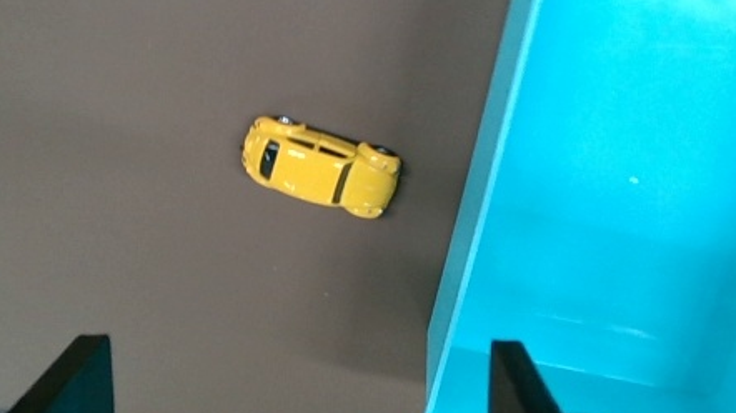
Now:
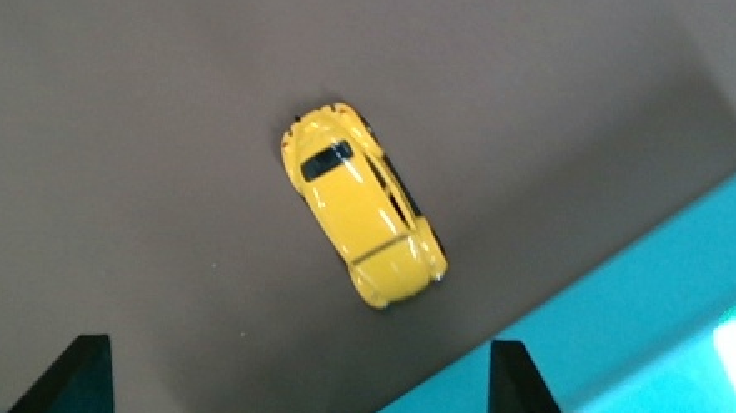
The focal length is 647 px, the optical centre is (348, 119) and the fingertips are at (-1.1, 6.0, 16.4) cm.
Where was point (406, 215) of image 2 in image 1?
[343, 151]
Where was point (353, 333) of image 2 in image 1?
[383, 239]
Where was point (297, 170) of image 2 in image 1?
[261, 177]
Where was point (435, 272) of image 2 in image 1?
[390, 168]
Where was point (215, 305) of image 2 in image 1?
[296, 289]
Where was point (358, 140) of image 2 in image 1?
[280, 132]
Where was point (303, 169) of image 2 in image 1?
[263, 173]
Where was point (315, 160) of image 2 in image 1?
[265, 164]
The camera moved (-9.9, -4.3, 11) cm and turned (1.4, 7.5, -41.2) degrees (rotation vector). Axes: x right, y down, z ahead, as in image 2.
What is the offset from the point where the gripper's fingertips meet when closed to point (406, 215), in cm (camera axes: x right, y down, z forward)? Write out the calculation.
Same point in image 1: (343, 151)
Lens distortion: small
Without the rotation = (343, 151) rotated by (-1.4, -7.5, 41.2) degrees = (239, 125)
Shift in x = 239 - 406 = -167 px
Pixels from centre = 239 - 348 = -109 px
Depth = (focal length * move right - pixels from centre * move ahead) / shift = (647 * (-9.9) - (-109) * 11) / (-167) = (-6405.3 - (-1199)) / (-167) = -5206.3 / (-167) = 31.2 cm
Right of the camera = (x - centre x) * depth / focal length = (406 - 348) * 31.2 / 647 = 2.8 cm
Down from the camera = (y - centre y) * depth / focal length = (215 - 119) * 31.2 / 647 = 4.6 cm
From the fingertips = (right, down, depth) - fingertips = (2.8, 4.6, 31.2) - (-1.1, 6.0, 16.4) = (3.9, -1.4, 14.8) cm
Between the fingers? no
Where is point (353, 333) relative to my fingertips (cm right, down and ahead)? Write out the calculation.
Same point in image 1: (383, 239)
Lens distortion: small
Without the rotation = (383, 239) rotated by (-1.4, -7.5, 41.2) degrees = (211, 219)
Shift in x = 211 - 353 = -142 px
Pixels from centre = 211 - 348 = -137 px
Depth = (focal length * move right - pixels from centre * move ahead) / shift = (647 * (-9.9) - (-137) * 11) / (-142) = (-6405.3 - (-1507)) / (-142) = -4898.3 / (-142) = 34.5 cm
Right of the camera = (x - centre x) * depth / focal length = (353 - 348) * 34.5 / 647 = 0.3 cm
Down from the camera = (y - centre y) * depth / focal length = (333 - 119) * 34.5 / 647 = 11.4 cm
From the fingertips = (right, down, depth) - fingertips = (0.3, 11.4, 34.5) - (-1.1, 6.0, 16.4) = (1.4, 5.4, 18.1) cm
Between the fingers? no
